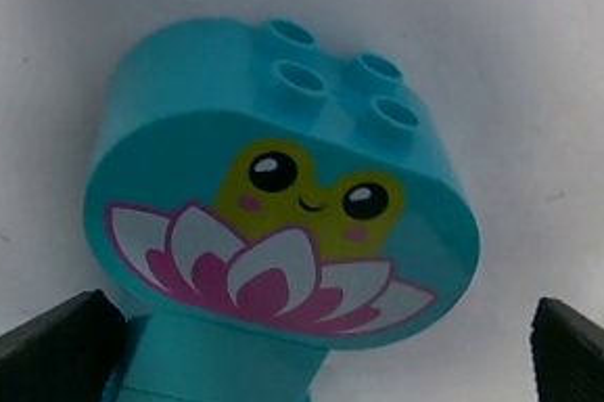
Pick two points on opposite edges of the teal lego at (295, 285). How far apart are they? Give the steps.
Actual size ≈ 5.5 cm
Opposite edges: (94, 257), (450, 307)
Size in the image = √((450 − 94)² + (307 − 257)²) = 359 px
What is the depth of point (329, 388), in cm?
19.2
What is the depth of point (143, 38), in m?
0.136
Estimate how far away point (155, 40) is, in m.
0.131
